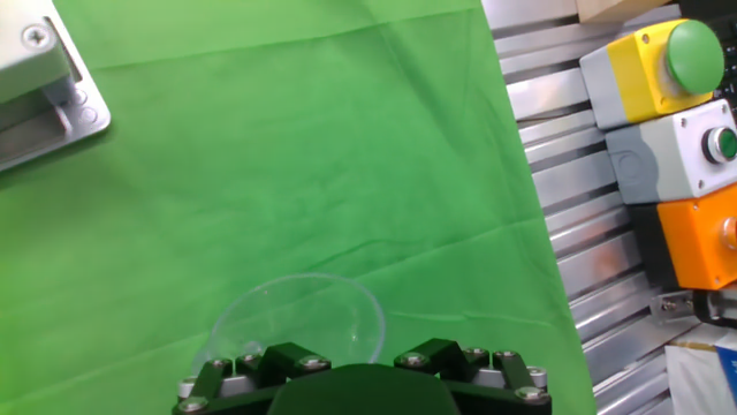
<question>Out of the point at (564, 356) and the point at (283, 170), which is closer in?</question>
<answer>the point at (283, 170)</answer>
<question>Could you work out the distance between the point at (165, 58) and the point at (555, 34)?</question>
<answer>approximately 33.3 centimetres</answer>
<question>How far is the point at (517, 60) from where the picture was taken?</question>
<answer>approximately 45.5 centimetres</answer>
<question>Please give distance of the point at (564, 356) from the point at (418, 330).</question>
<answer>approximately 13.9 centimetres</answer>
<question>Would you say the point at (418, 330) lies more than 70 centimetres from where the camera is? Yes or no?</question>
<answer>no</answer>
<question>Depth reading at the point at (165, 58)?</question>
<answer>approximately 34.5 centimetres</answer>
